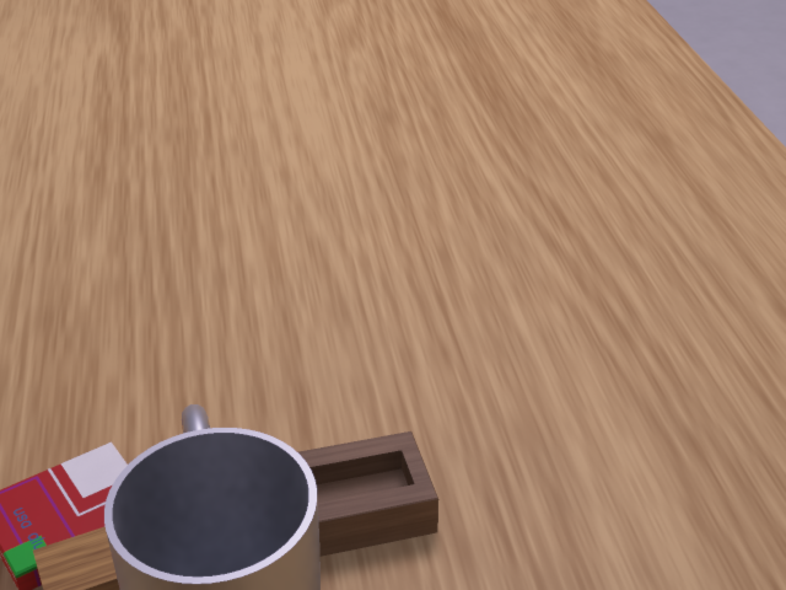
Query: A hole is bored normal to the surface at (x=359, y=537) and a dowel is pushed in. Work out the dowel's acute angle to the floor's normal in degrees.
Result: 90 deg
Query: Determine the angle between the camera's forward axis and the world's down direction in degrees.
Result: 54 deg
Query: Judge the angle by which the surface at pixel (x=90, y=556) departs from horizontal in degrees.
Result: 0 deg
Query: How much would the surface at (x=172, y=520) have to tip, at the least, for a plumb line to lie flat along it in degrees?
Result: 2 deg
